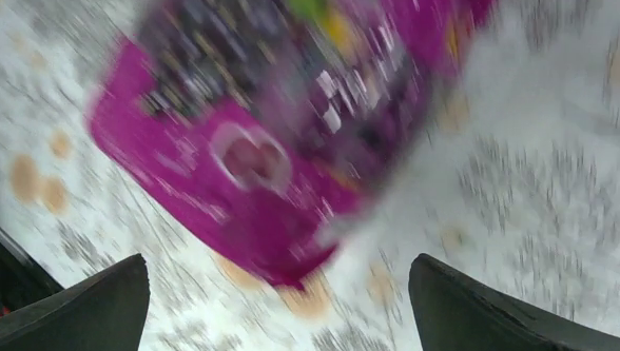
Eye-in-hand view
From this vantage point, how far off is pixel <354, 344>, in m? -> 0.228
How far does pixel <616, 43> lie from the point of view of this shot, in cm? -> 18.0
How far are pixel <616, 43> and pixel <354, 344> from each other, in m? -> 0.169
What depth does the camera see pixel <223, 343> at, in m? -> 0.264
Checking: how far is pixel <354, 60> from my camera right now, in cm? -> 15.7
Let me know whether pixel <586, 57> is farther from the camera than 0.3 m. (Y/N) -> N.
